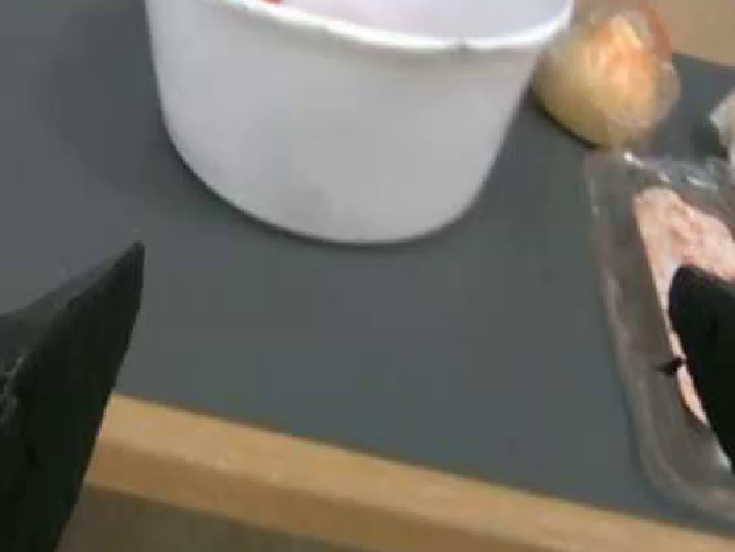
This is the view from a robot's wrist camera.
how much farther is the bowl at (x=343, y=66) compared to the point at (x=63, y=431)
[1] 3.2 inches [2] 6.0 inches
[2]
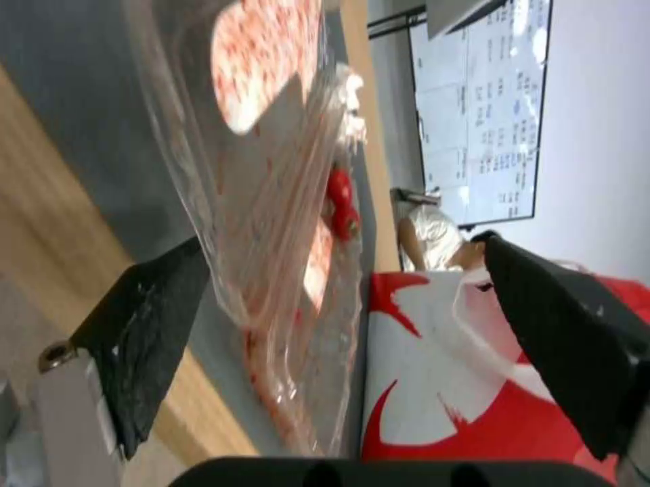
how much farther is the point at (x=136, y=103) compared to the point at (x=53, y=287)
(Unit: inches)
1.0 inches.
